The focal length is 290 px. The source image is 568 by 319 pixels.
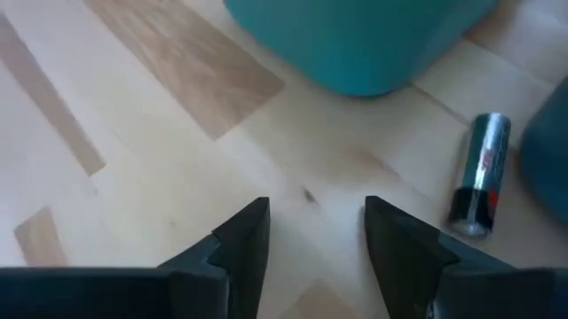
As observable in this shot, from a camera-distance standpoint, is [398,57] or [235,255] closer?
[235,255]

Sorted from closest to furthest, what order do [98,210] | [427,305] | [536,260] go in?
[427,305] → [536,260] → [98,210]

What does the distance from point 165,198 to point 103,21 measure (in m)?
0.13

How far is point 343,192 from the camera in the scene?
0.385 feet

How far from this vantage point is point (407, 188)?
4.57 inches

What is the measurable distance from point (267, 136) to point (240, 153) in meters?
0.01

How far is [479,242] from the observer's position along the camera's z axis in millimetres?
105

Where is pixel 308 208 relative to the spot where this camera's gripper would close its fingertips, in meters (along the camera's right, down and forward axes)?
(-0.002, 0.000, 0.007)

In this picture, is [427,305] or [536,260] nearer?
[427,305]

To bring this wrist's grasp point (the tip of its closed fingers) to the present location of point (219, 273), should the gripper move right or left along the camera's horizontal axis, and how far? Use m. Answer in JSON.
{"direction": "left", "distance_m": 0.024}

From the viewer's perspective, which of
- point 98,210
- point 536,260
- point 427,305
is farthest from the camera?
point 98,210

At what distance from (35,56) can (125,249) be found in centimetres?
14.1

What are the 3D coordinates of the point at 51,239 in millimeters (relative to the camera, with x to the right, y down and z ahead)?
(-97, 32, 119)

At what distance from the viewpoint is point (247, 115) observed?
138mm

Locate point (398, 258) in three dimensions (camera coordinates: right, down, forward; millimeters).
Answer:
(30, 26, 77)

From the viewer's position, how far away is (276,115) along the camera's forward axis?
137 millimetres

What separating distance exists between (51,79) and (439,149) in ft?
0.67

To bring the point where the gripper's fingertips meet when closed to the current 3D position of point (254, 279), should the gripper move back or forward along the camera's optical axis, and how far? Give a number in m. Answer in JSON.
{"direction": "back", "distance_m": 0.029}

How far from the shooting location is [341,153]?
0.411 ft

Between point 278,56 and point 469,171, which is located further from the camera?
point 278,56

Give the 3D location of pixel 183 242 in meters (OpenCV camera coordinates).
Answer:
(-0.041, 0.032, 0.114)

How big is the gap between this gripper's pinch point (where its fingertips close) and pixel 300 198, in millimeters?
10

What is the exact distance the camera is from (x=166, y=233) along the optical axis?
0.12m

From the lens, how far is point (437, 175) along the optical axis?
4.62 inches

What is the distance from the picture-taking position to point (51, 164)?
13.5 cm

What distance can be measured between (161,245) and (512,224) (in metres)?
0.13

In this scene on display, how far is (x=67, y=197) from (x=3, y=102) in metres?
0.08
